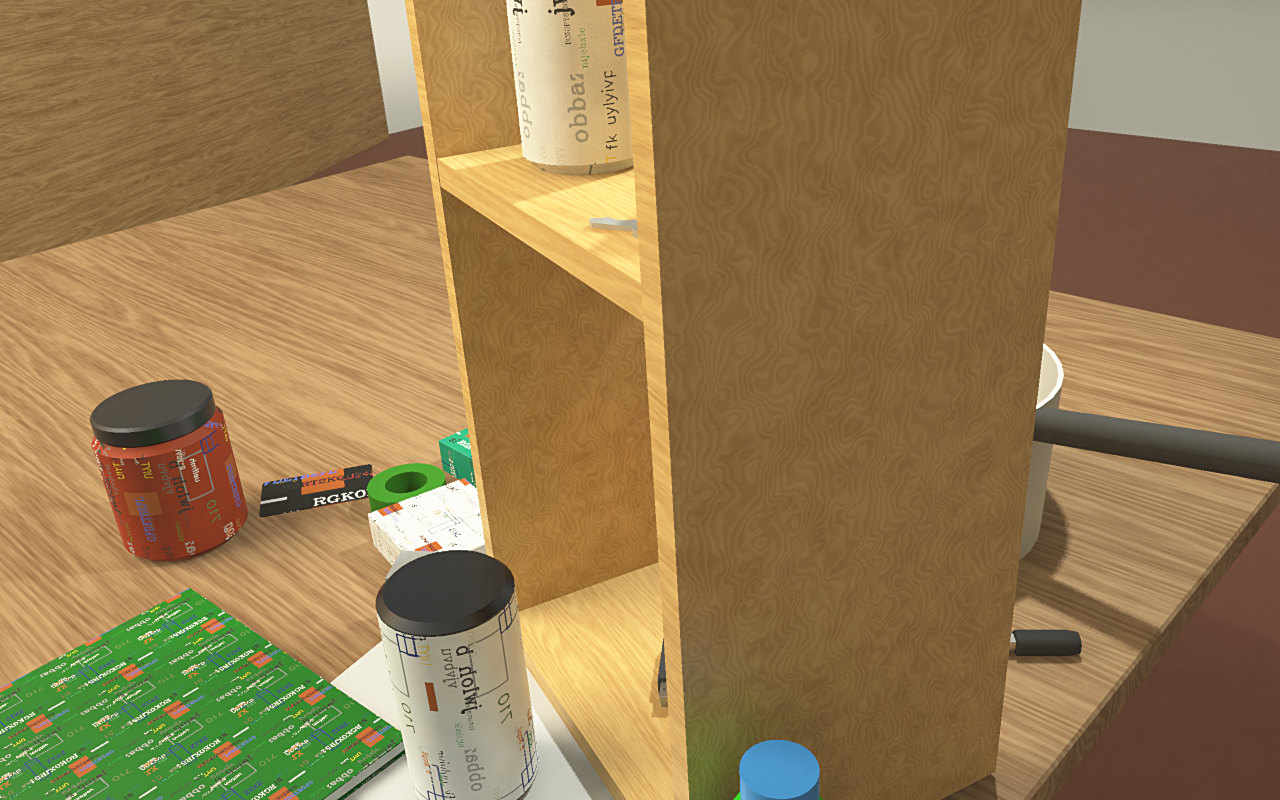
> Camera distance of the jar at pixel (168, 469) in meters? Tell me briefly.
The range from the camera to the jar at pixel (168, 469) is 0.743 m.
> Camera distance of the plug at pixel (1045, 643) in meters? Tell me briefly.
The range from the camera to the plug at pixel (1045, 643) is 0.625 m.
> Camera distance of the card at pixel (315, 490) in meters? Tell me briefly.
The range from the camera to the card at pixel (315, 490) is 0.854 m.
